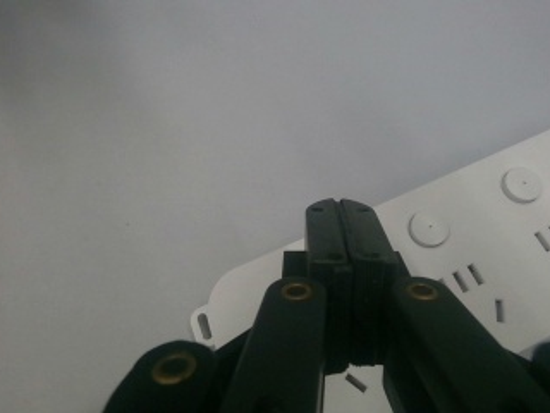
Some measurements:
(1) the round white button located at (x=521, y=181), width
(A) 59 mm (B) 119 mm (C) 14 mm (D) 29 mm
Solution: C
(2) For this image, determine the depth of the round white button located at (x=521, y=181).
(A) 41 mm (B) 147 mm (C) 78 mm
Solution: B
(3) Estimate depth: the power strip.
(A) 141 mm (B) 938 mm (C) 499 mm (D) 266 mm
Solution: A
